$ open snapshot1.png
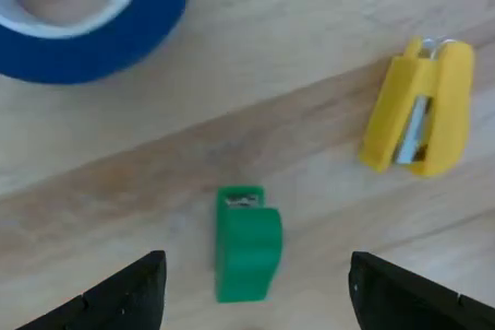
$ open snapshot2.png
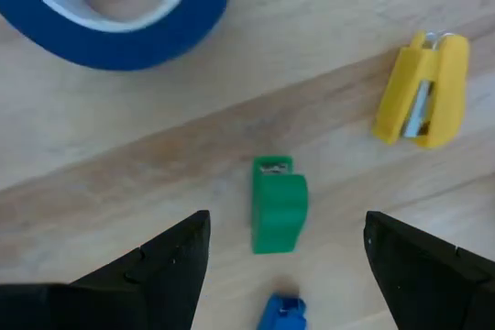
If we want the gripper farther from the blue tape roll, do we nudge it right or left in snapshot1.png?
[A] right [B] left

A

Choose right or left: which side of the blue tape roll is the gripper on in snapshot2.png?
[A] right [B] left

A

